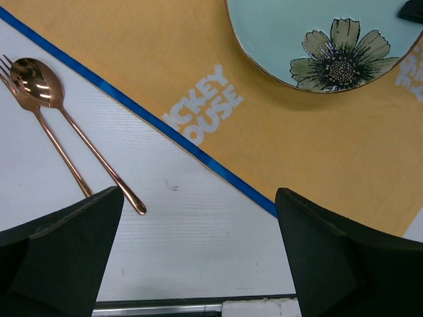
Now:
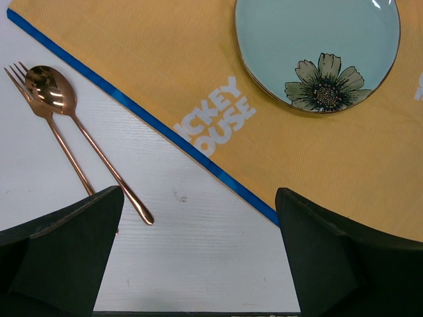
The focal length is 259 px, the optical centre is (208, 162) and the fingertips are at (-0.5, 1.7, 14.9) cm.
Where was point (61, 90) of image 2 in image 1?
[48, 83]
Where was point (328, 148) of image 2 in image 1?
[314, 134]
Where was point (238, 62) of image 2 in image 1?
[226, 49]
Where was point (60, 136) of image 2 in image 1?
[49, 129]
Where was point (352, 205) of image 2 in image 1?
[338, 189]
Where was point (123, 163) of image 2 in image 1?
[113, 155]
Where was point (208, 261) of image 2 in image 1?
[201, 248]
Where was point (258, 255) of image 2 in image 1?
[249, 240]
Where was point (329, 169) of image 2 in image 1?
[315, 154]
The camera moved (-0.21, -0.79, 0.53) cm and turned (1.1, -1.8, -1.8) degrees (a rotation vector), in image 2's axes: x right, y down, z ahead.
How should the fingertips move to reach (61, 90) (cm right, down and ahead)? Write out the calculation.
In image 1: (48, 83)
Lens distortion: small
Corrected for the turn = (48, 83) rotated by (-1.1, 1.8, 1.8) degrees = (62, 85)
Parallax in y = 85 - 90 = -5 px, too small to triangulate
Estimated depth ≈ 27.4 cm
Right of the camera ≈ -15.7 cm
Down from the camera ≈ -7.7 cm
Offset = (right, down, depth) - fingertips = (-15.7, -7.7, 27.4) - (-0.5, 1.7, 14.9) = (-15.2, -9.4, 12.5) cm
Is that point where the fingertips would close? no
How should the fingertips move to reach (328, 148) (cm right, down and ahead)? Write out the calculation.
In image 1: (314, 134)
Lens distortion: small
Corrected for the turn = (314, 134) rotated by (-1.1, 1.8, 1.8) degrees = (324, 142)
Parallax in y = 142 - 148 = -6 px, too small to triangulate
Estimated depth ≈ 31.4 cm
Right of the camera ≈ 14.7 cm
Down from the camera ≈ -1.7 cm
Offset = (right, down, depth) - fingertips = (14.7, -1.7, 31.4) - (-0.5, 1.7, 14.9) = (15.2, -3.4, 16.5) cm
Is that point where the fingertips would close? no
